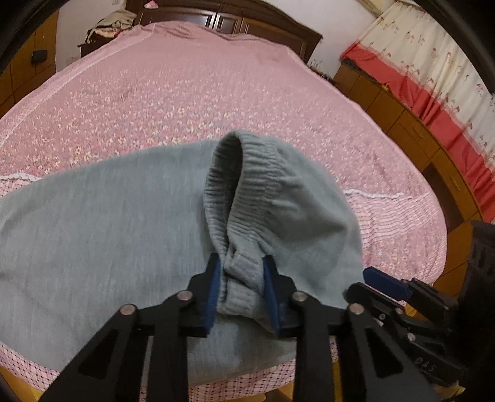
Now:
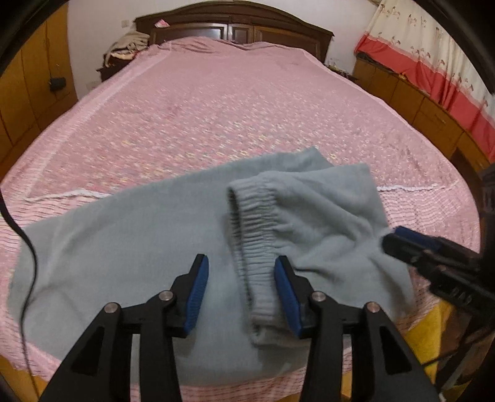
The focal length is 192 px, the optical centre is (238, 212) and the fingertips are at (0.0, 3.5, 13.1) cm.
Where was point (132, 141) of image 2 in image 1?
[76, 124]
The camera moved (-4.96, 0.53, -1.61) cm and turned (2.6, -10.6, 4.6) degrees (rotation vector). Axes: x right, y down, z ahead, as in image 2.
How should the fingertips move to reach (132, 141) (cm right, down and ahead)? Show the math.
In image 1: (76, 124)
Lens distortion: too large to triangulate
Depth by eye ≈ 24.5 cm
Right of the camera ≈ -16.2 cm
Down from the camera ≈ -10.9 cm
From the fingertips = (right, down, depth) − fingertips = (-16.2, -10.9, 24.5) − (0.0, 3.5, 13.1) = (-16.2, -14.4, 11.4) cm
If I closed now, would that point be between the fingertips? no
